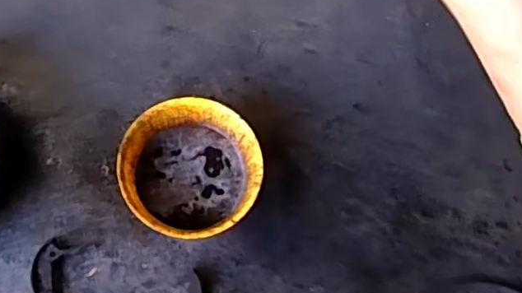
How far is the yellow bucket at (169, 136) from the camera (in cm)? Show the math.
Edge pixels: (115, 169), (265, 169)
Real size ≈ 38.7 cm
Size in the image = 265 − 115 = 150 px
Focal length ≈ 570 px
Depth = focal length × real size ÷ size in the image = 570 × 38.7 ÷ 150 = 147.1 cm
